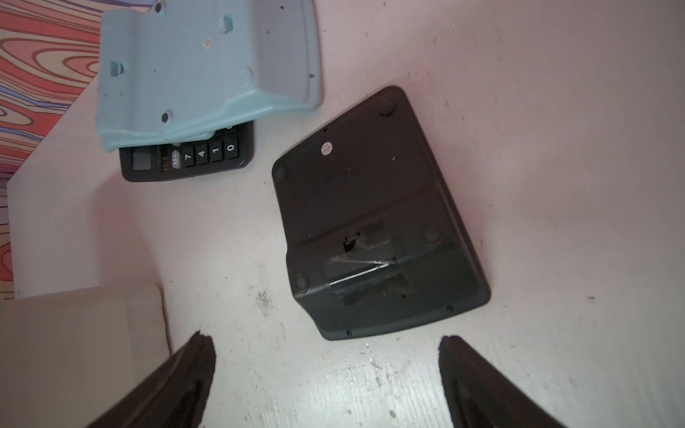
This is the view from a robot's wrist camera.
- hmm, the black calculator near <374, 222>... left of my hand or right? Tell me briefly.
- To reach the black calculator near <374, 222>, the hand has to go right.
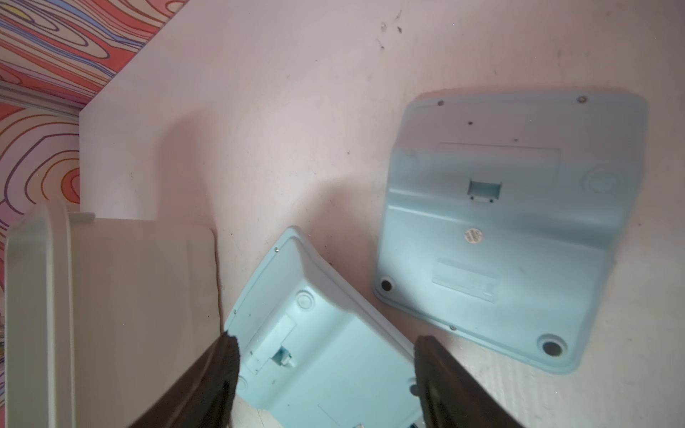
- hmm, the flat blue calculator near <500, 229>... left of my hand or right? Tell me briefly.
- To reach the flat blue calculator near <500, 229>, the hand has to go right.
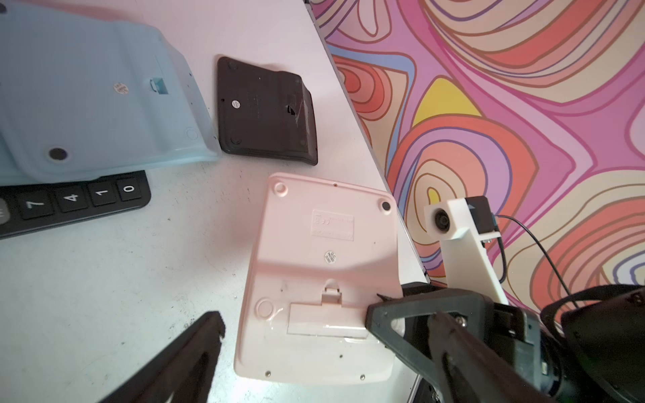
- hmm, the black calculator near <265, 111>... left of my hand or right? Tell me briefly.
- To reach the black calculator near <265, 111>, the hand has to go left.
